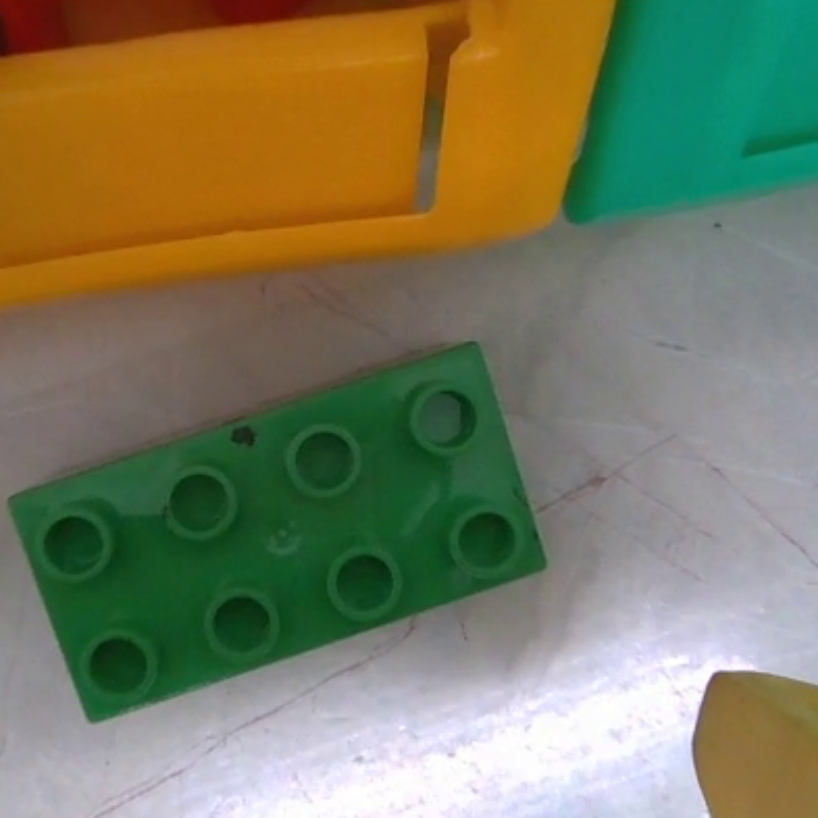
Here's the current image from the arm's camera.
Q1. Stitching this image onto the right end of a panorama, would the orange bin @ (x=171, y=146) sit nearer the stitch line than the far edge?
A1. Yes.

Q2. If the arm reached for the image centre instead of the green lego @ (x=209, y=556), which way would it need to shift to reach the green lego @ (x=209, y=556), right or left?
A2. Left.

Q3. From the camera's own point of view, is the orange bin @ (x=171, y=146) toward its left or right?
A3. Left.

